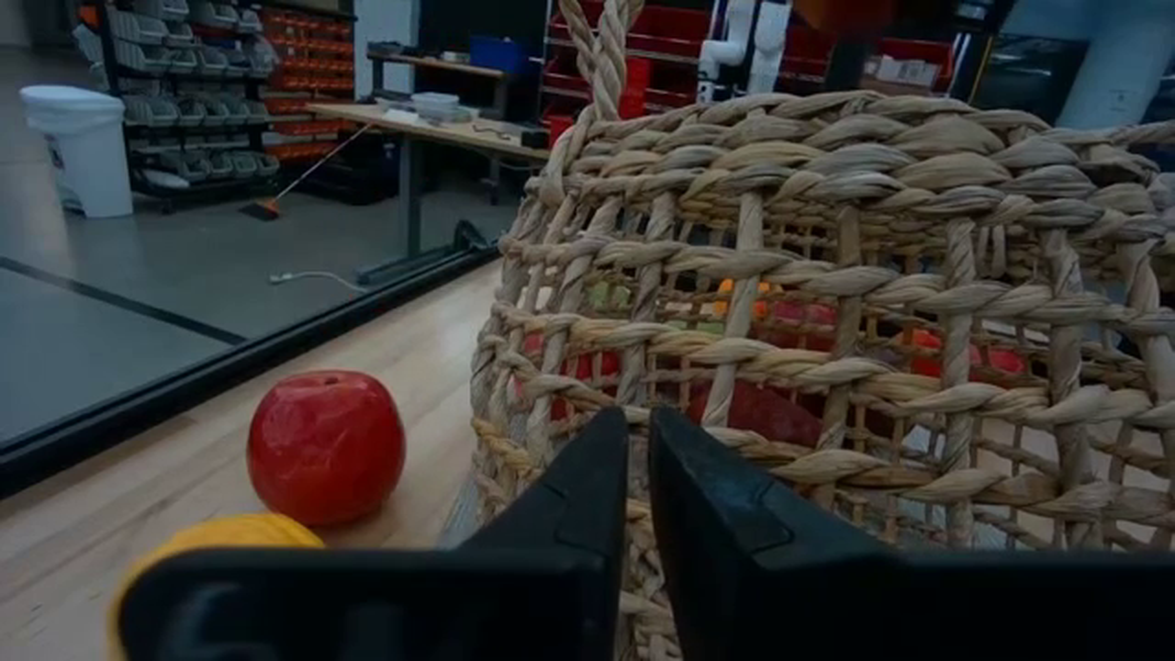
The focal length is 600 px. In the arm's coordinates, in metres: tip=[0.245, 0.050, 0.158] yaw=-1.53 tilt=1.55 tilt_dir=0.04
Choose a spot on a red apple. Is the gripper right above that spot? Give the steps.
Red apple: at (325, 447)
Where the gripper would land: below the image
Offset right in the image ≈ -0.122 m
Offset up in the image ≈ 0.149 m
Image right, in the arm's axes = (cos(yaw), sin(yaw)) = (cos(-1.53), sin(-1.53)) = (0.041, -0.999)
Image up, in the arm's axes = (-sin(yaw), cos(yaw)) = (0.999, 0.041)
Move = offset right · image right + offset up · image up = -0.122 · (0.041, -0.999) + 0.149 · (0.999, 0.041) = (0.144, 0.128) m
Goal = tip + move = (0.245, 0.050) + (0.144, 0.128) = (0.389, 0.178) m
Length of the move = √(0.144² + 0.128²) = 0.193 m
Lined up (within 0.02 m)? 0.193 ≥ 0.02, so no
